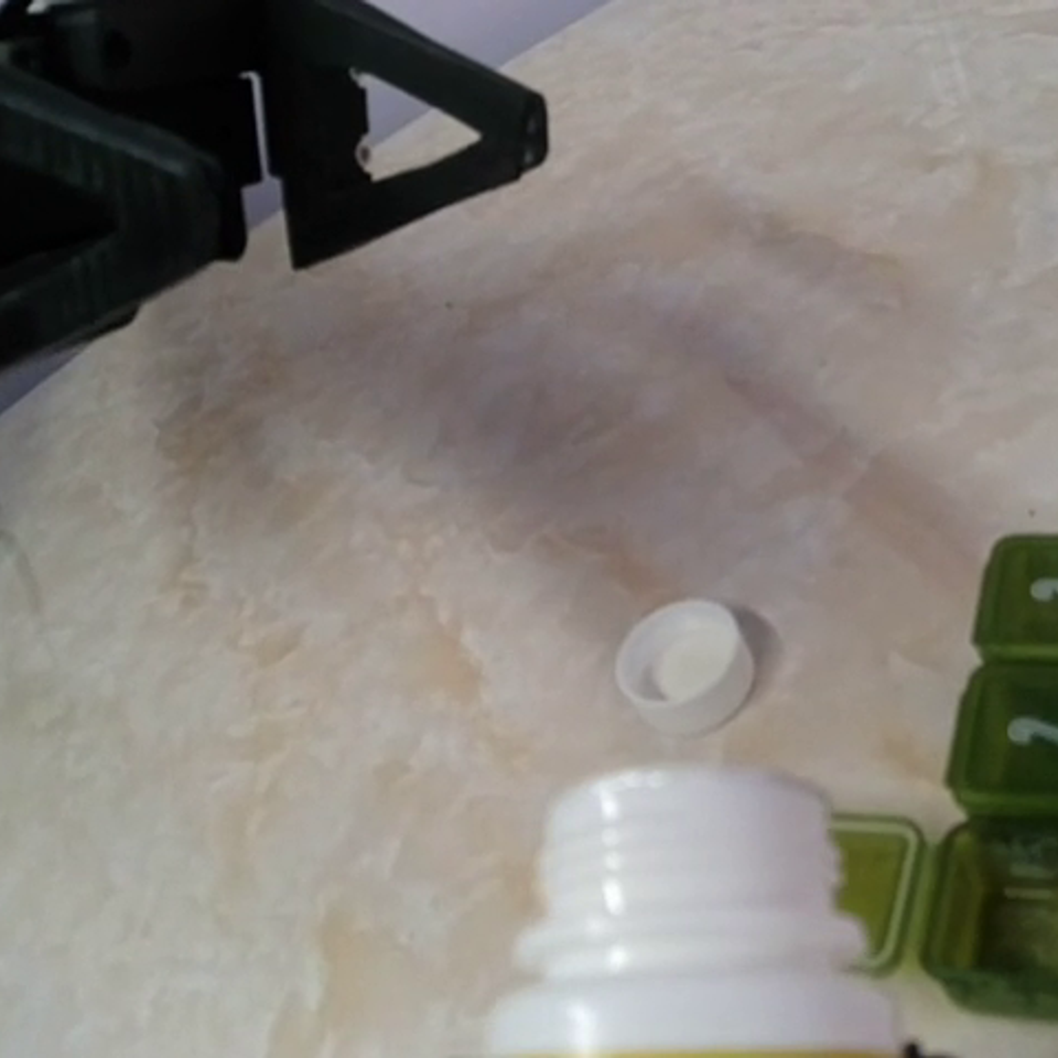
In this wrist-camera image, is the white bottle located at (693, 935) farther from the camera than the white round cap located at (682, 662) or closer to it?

closer

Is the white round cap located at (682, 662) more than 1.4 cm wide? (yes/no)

yes

